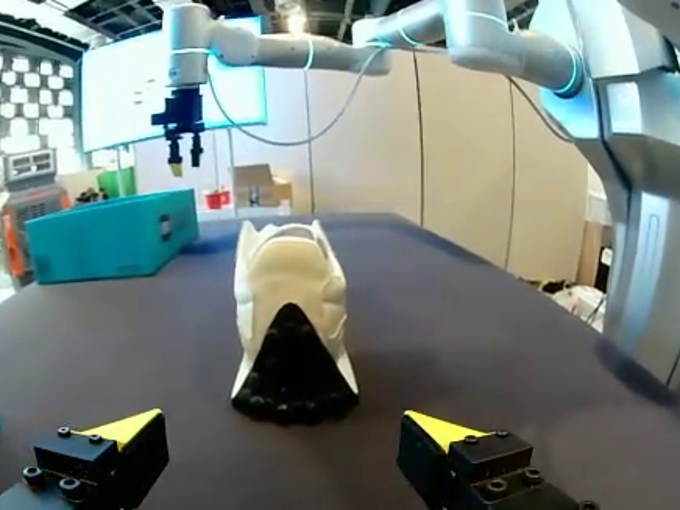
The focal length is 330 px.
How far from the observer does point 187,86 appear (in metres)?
0.562

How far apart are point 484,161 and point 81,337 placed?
2606mm

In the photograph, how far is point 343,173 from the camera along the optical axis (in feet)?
7.774

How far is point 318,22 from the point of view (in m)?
5.245

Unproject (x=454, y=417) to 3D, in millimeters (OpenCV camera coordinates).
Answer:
(88, 114, 211)

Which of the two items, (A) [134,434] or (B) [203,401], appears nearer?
(A) [134,434]

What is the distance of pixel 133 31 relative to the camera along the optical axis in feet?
14.676

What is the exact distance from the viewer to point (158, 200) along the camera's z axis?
57.2 cm

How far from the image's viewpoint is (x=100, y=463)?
2.03 inches

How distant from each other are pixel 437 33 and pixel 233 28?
1.425 ft

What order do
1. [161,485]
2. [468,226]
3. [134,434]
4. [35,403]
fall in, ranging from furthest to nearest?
[468,226] > [35,403] > [161,485] > [134,434]

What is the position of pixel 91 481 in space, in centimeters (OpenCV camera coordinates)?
(-5.7, 5.3, 4.7)

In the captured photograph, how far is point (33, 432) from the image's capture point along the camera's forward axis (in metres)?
0.141

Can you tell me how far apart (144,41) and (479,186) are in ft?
7.962

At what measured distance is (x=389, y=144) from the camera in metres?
2.284

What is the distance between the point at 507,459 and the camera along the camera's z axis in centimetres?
6.4

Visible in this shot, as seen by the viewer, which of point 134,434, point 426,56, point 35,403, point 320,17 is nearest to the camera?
point 134,434

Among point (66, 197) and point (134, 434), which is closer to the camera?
point (134, 434)

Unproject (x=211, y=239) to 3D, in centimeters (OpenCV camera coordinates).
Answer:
(-33.6, -4.6, 82.3)

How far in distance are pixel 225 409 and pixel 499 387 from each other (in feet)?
0.736

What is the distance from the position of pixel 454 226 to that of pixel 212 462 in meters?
2.515

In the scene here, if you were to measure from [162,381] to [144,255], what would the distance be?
1.170 feet

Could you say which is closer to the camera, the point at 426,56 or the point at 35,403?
the point at 35,403
